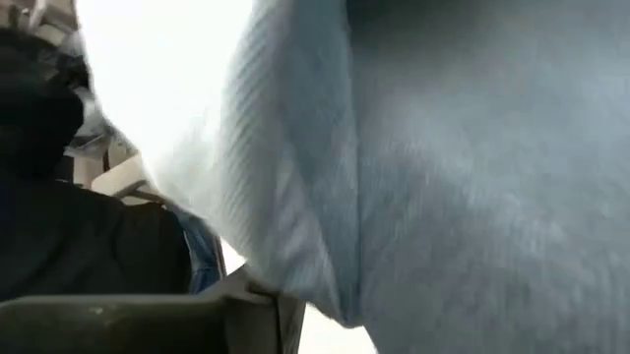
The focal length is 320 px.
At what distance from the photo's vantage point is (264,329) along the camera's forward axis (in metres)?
0.064

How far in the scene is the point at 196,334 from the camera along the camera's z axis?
3.7 centimetres

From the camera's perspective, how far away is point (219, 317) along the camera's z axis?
0.042 m

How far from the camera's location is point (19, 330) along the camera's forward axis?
0.113 ft

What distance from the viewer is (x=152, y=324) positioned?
34mm

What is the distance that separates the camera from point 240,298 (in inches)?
2.19

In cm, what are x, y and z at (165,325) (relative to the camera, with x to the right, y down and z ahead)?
(-1.7, 1.6, 3.5)

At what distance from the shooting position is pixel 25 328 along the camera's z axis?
3.4cm

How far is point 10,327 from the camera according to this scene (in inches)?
1.35

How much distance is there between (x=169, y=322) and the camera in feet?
0.113
